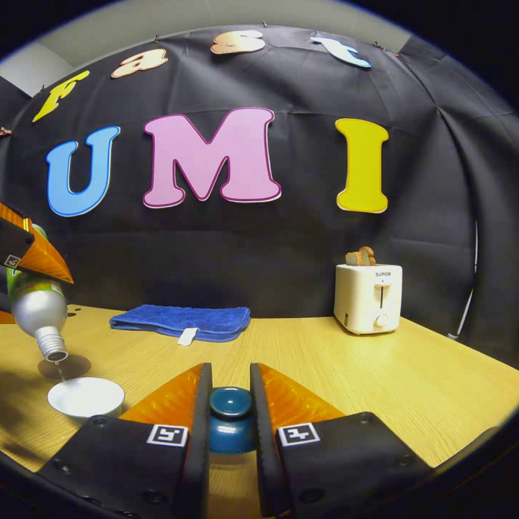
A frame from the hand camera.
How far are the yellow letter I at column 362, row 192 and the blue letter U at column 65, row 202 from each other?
around 95.2 cm
